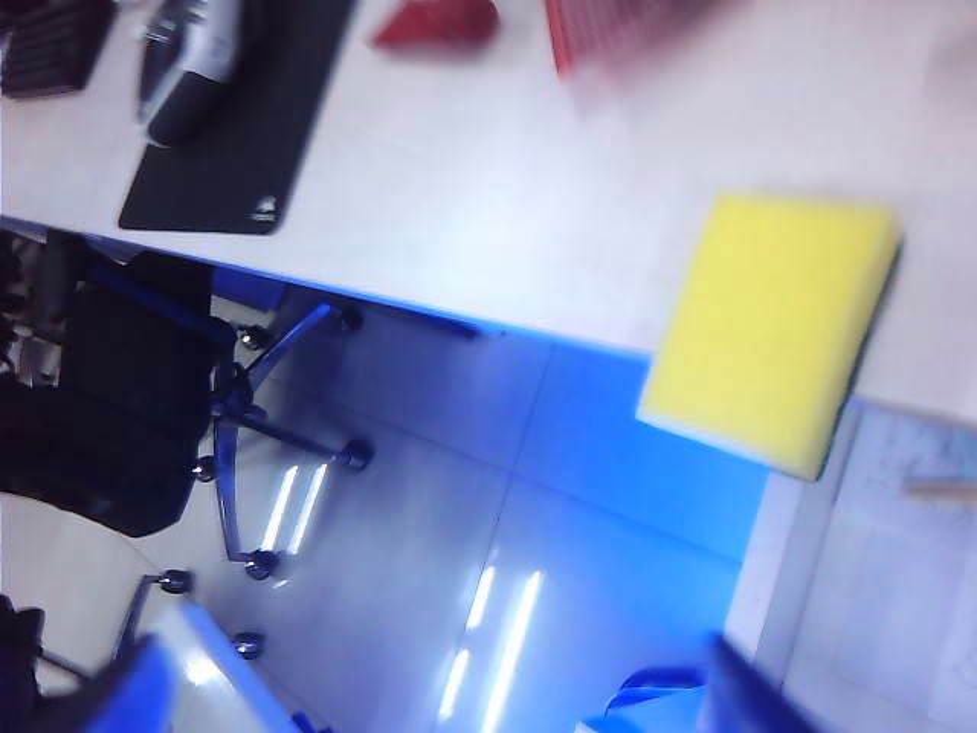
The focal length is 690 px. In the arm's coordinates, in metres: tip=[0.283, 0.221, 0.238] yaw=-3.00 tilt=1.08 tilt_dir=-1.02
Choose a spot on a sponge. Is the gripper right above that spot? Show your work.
Sponge: pixel (751, 373)
Where the gripper would land: (905, 657)
Error right in the image ≈ -0.003 m
Error up in the image ≈ 0.097 m
Image right, in the arm's axes = (cos(yaw), sin(yaw)) = (cos(-3.00), sin(-3.00)) = (-0.990, -0.141)
Image up, in the arm's axes = (-sin(yaw), cos(yaw)) = (0.141, -0.990)
Move = error right × image right + error up × image up = -0.003 × (-0.990, -0.141) + 0.097 × (0.141, -0.990) = (0.017, -0.096) m
New position = tip + move = (0.283, 0.221) + (0.017, -0.096) = (0.300, 0.125) m
Distance to move = √(0.017² + (-0.096)²) = 0.097 m
Lined up (within 0.02 m)? 0.097 ≥ 0.02, so no
